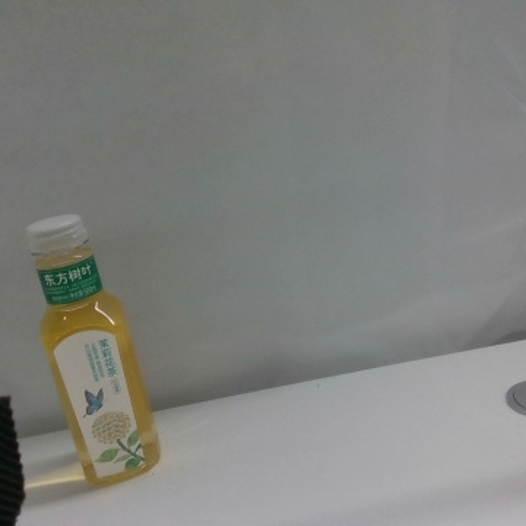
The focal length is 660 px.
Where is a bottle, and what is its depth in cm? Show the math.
Pixel: (85, 329)
Edge pixels: (52, 218), (126, 478)
Apparent size = sqrt((126 - 52)**2 + (478 - 218)**2) = 270 px
True size ~ 21.3 cm
Distance = focal length * true size / apparent size = 660 * 21.3 / 270 = 52.1 cm
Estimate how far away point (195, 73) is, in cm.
55.2
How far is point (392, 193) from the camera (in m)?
0.604
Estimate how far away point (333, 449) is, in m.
0.520
